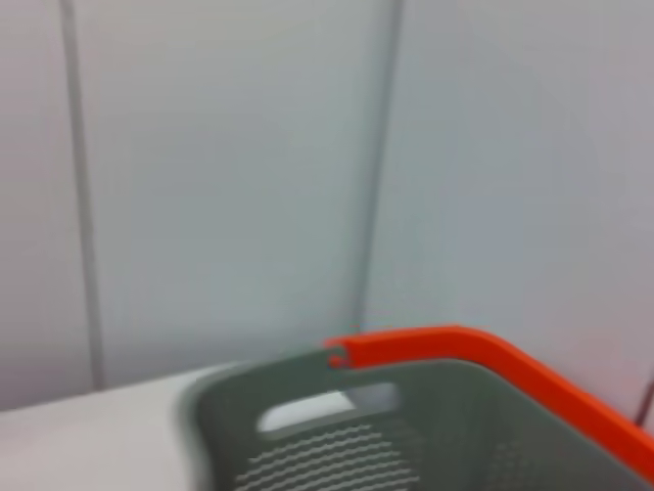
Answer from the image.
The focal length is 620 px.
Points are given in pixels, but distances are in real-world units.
Distance, the spot at pixel <545, 393> to the spot at pixel <453, 124>? A rough figure will do. about 30 cm
Which is nearer to us in this shot, the spot at pixel <520, 109> or the spot at pixel <212, 268>? the spot at pixel <520, 109>
Distance of the spot at pixel <453, 124> from the lens? A rough figure will do. about 64 cm
Estimate depth: the spot at pixel <261, 310>. A rough figure will do. about 79 cm
Which is further into the scene, the spot at pixel <545, 393> or the spot at pixel <35, 435>? the spot at pixel <35, 435>
Would the spot at pixel <273, 76> be more than 30 cm from the camera in this shot? Reply YES or NO. YES
So how far is the spot at pixel <520, 109> from the spot at pixel <35, 435>? A rough figure will do. about 54 cm
